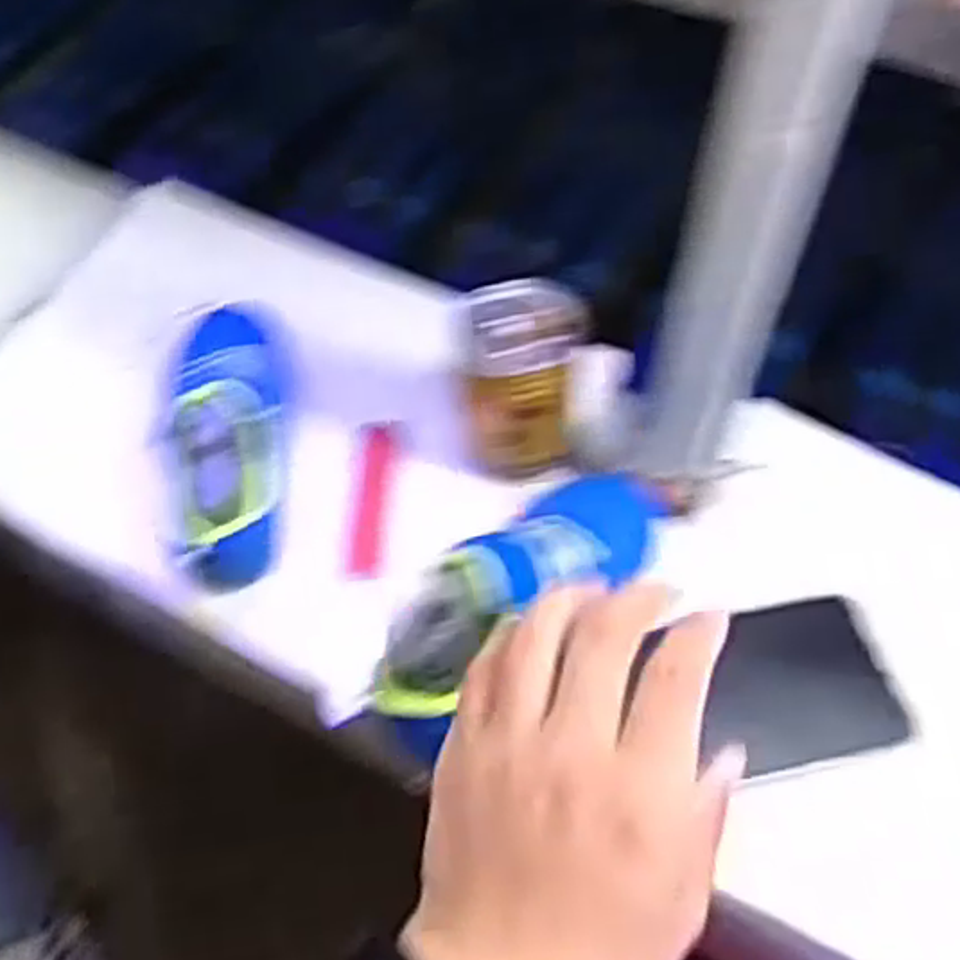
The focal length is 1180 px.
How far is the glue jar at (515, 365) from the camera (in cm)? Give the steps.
Opposite edges: (525, 279), (519, 479)
Actual size across the view ≈ 10.4 cm
Size in pixels = sqrt((525 - 519)^2 + (479 - 279)^2) = 200 px
Depth = focal length * actual size / size in pixels = 1180 * 10.4 / 200 = 61.4 cm
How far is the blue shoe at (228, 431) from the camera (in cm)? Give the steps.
Opposite edges: (237, 304), (212, 591)
Actual size across the view ≈ 15.0 cm
Size in pixels = sqrt((237 - 212)^2 + (591 - 304)^2) = 288 px
Depth = focal length * actual size / size in pixels = 1180 * 15.0 / 288 = 61.5 cm
